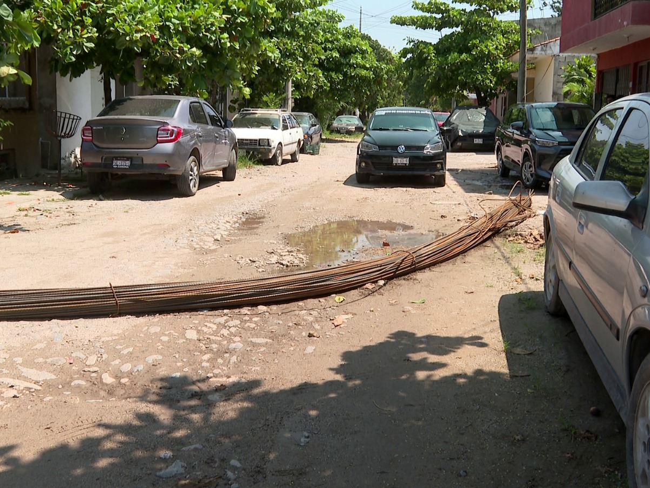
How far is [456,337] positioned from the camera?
5.58 meters

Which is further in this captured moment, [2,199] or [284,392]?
[2,199]

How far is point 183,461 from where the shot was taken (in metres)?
3.65

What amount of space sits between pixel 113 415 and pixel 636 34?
16024 millimetres

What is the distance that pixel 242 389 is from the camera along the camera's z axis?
4598 millimetres

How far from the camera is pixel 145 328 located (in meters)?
5.63

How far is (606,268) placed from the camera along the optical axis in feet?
12.5

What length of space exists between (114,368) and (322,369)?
4.34ft

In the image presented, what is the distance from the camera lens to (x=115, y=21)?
13.5 meters

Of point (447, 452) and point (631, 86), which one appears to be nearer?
point (447, 452)

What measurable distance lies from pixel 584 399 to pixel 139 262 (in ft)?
15.5

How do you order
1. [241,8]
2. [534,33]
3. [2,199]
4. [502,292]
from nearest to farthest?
[502,292], [2,199], [241,8], [534,33]

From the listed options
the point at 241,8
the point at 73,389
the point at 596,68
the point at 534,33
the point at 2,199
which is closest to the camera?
the point at 73,389

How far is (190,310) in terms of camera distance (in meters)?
6.05

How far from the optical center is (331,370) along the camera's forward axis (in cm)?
493

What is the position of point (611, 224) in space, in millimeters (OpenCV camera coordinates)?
(1412, -95, 3820)

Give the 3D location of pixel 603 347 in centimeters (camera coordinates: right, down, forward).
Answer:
(139, 52, 388)

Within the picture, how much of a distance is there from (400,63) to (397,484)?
34.7m

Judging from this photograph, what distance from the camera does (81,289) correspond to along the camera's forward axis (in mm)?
5878

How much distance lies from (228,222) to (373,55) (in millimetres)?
28252

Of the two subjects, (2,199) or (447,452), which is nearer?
(447,452)

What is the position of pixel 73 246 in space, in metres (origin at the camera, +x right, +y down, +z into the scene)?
(-2.75, 0.03, 8.38)

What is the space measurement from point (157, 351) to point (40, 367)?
30.0 inches
